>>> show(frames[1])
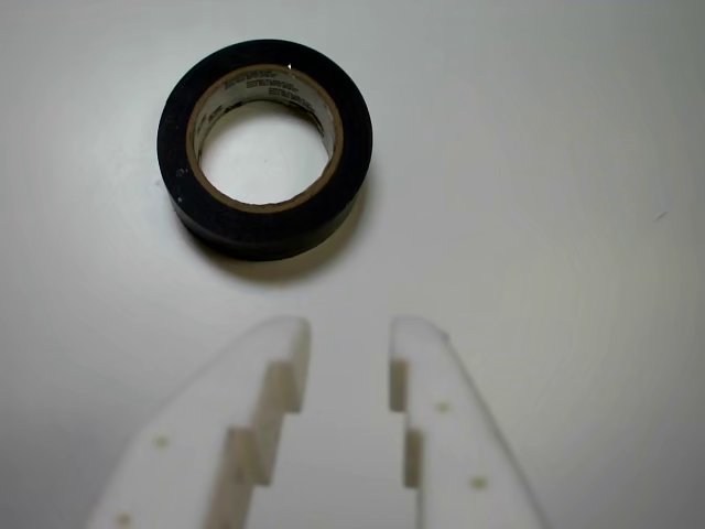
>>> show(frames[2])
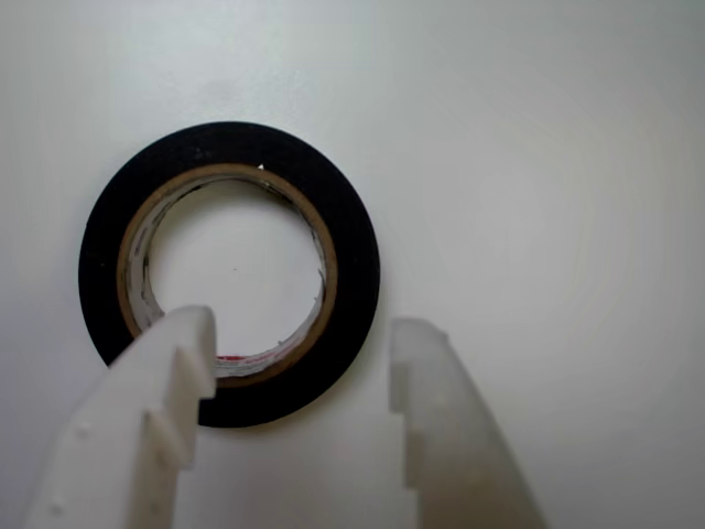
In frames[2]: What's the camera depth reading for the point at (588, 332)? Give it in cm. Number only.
14.8

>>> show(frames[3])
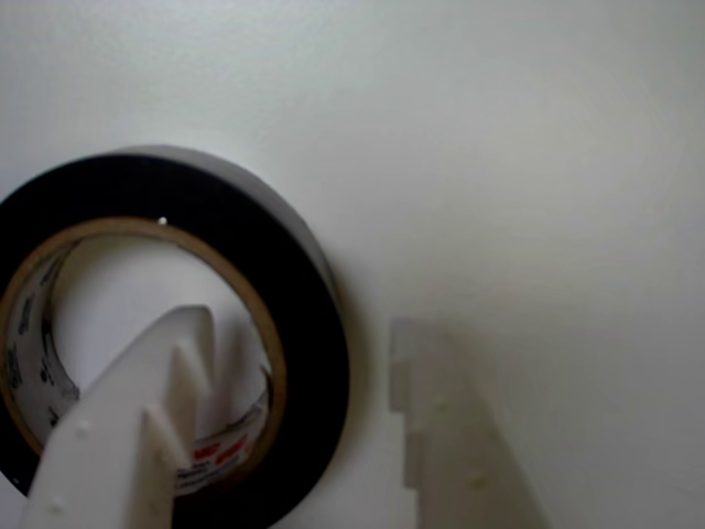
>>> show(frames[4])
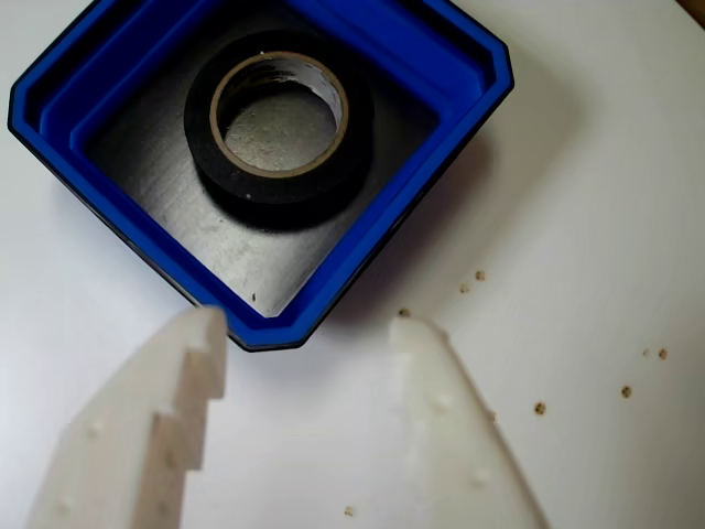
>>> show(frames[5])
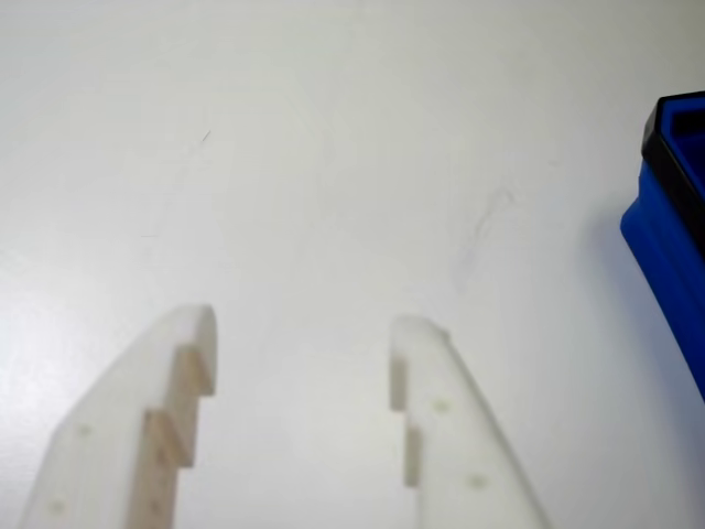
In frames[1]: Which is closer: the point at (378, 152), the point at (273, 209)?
point at (273, 209)

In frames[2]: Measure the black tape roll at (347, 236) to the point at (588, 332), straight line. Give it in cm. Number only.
14.3

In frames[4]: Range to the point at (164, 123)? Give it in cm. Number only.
16.2

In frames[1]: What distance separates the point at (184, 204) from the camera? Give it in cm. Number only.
16.5

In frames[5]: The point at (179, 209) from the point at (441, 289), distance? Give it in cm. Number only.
23.9

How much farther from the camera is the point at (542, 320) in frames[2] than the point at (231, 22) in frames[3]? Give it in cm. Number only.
5.8

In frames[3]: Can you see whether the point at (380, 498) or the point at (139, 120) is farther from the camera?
point at (380, 498)

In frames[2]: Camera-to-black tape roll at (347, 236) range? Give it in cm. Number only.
12.8

